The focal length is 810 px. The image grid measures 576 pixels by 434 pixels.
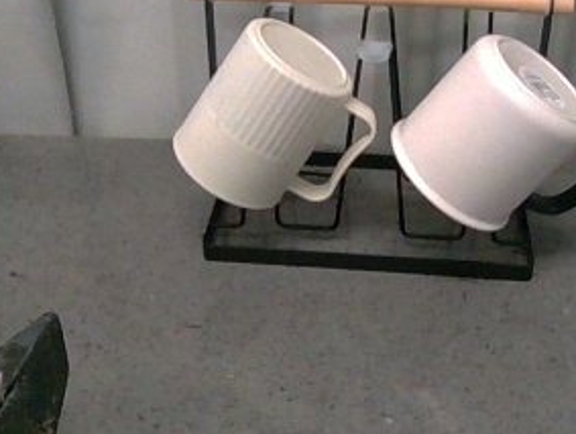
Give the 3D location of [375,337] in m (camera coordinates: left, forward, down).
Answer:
(-0.054, 0.502, 0.073)

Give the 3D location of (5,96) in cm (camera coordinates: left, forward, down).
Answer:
(24.3, 69.8, -10.4)

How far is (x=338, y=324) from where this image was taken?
51.2 centimetres

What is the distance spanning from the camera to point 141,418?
1.494ft

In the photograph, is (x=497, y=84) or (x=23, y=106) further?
(x=23, y=106)

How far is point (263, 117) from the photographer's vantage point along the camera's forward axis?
47.8 cm

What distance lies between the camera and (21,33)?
65.7 cm

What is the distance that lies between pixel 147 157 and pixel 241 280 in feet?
0.60

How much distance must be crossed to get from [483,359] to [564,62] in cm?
31.6

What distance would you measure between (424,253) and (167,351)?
0.616 ft

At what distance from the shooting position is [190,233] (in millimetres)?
594

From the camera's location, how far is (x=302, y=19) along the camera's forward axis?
1.843 ft

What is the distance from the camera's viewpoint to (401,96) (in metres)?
0.58

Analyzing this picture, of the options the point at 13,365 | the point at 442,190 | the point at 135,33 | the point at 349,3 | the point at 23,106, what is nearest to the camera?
the point at 13,365

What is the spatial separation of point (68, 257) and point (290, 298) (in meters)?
0.16

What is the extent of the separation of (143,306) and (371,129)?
0.606 ft

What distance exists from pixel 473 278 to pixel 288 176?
5.70 inches

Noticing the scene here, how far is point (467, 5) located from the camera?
0.50m

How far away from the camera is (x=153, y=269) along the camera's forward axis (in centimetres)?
56.1

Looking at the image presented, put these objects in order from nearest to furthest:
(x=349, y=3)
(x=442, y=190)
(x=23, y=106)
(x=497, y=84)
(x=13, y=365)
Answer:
(x=13, y=365) → (x=497, y=84) → (x=442, y=190) → (x=349, y=3) → (x=23, y=106)

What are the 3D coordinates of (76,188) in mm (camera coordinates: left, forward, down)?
(166, 645, -23)

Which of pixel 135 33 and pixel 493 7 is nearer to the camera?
pixel 493 7

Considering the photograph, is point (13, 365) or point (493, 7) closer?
point (13, 365)
